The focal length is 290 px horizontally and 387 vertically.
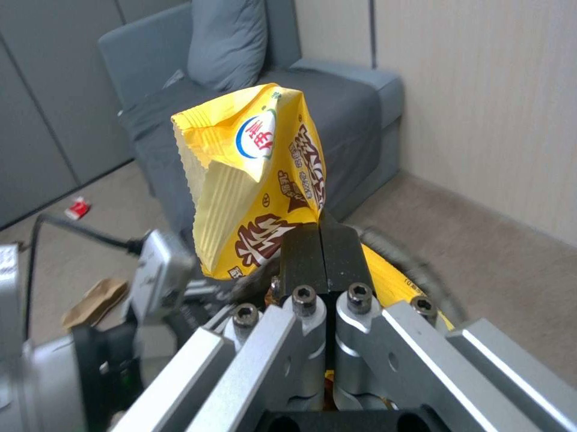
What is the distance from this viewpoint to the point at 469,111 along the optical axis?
32.87 inches

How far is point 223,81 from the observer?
1.214 m

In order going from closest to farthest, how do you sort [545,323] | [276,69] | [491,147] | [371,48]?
1. [545,323]
2. [491,147]
3. [371,48]
4. [276,69]

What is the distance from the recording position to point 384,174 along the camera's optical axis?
1.086 m

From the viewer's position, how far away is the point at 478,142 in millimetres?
847

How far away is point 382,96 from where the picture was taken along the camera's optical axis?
0.929 meters

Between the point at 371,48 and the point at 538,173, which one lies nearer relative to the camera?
the point at 538,173

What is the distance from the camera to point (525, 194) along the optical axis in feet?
2.604

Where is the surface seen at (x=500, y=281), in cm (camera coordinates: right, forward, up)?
(52.8, 72.7, -12.0)

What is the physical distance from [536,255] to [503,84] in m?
0.339

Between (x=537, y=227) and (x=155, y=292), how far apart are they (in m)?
0.969

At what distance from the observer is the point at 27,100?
142.3cm

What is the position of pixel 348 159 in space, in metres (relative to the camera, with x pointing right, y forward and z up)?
(0.179, 0.891, 0.130)

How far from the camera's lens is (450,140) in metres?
0.916

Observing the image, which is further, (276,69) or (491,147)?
(276,69)

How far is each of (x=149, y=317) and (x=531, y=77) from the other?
863mm

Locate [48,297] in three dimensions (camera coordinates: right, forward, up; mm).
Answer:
(-907, 1095, -229)

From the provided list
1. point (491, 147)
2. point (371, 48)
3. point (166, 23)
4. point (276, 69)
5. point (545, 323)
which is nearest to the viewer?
point (545, 323)

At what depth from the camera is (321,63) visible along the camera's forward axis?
1165 millimetres

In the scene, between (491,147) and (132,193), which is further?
(132,193)

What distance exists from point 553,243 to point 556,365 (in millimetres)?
293

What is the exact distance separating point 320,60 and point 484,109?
628 millimetres

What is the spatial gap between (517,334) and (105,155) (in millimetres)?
1935
